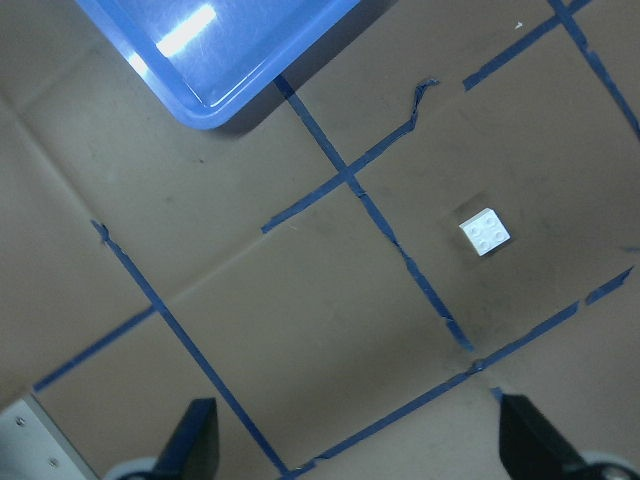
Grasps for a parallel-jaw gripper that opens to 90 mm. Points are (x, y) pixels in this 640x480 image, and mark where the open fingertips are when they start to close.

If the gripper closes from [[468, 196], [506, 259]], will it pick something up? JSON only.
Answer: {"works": true}

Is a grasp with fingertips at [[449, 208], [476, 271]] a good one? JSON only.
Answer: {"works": false, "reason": "slips"}

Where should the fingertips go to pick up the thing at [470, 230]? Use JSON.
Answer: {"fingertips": [[458, 247], [510, 214]]}

